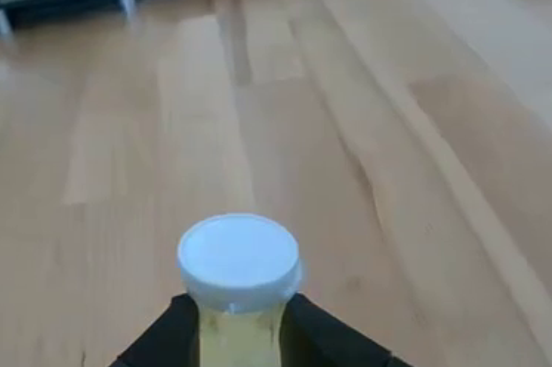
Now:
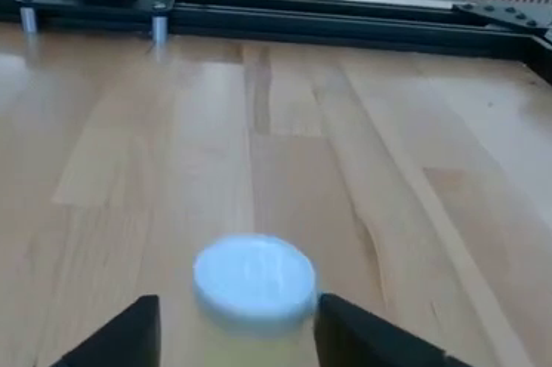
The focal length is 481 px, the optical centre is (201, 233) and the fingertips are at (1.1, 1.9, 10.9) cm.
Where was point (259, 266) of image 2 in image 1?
[240, 243]
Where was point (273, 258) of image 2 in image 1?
[253, 234]
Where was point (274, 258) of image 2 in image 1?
[254, 233]
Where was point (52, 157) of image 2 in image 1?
[55, 159]
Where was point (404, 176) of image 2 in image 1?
[390, 99]
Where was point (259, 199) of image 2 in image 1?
[253, 155]
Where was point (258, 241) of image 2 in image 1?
[243, 222]
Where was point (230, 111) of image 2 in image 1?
[211, 69]
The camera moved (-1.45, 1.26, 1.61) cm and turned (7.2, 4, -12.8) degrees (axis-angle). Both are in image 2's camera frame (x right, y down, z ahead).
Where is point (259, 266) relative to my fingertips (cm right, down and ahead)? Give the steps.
Same point in image 1: (240, 243)
Lens distortion: small
Corrected for the turn = (240, 243) rotated by (-7.2, -4, 12.8) degrees = (197, 308)
Parallax in x = 197 − 259 = -62 px
Pixels from centre = 197 − 201 = -4 px
Depth = (focal length × move right − pixels from centre × move ahead) / parallax = (481 × (-1.45) − (-4) × 1.61) / (-62) = (-697.45 − (-6.44)) / (-62) = -691.01 / (-62) = 11.1 cm
Right of the camera = (x − centre x) × depth / focal length = (259 − 201) × 11.1 / 481 = 1.3 cm
Down from the camera = (y − centre y) × depth / focal length = (266 − 233) × 11.1 / 481 = 0.8 cm
Offset = (right, down, depth) − fingertips = (1.3, 0.8, 11.1) − (1.1, 1.9, 10.9) = (0.2, -1.1, 0.2) cm
If I closed now, would that point be between the fingertips? maybe
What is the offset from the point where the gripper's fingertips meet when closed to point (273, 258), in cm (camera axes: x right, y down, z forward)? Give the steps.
Same point in image 1: (253, 234)
Lens distortion: small
Corrected for the turn = (253, 234) rotated by (-7.2, -4, 12.8) degrees = (212, 302)
Parallax in x = 212 − 273 = -61 px
Pixels from centre = 212 − 201 = 11 px
Depth = (focal length × move right − pixels from centre × move ahead) / parallax = (481 × (-1.45) − 11 × 1.61) / (-61) = (-697.45 − 17.71) / (-61) = -715.16 / (-61) = 11.7 cm
Right of the camera = (x − centre x) × depth / focal length = (273 − 201) × 11.7 / 481 = 1.8 cm
Down from the camera = (y − centre y) × depth / focal length = (258 − 233) × 11.7 / 481 = 0.6 cm
Offset = (right, down, depth) − fingertips = (1.8, 0.6, 11.7) − (1.1, 1.9, 10.9) = (0.7, -1.3, 0.8) cm
If I closed now, would that point be between the fingertips? maybe
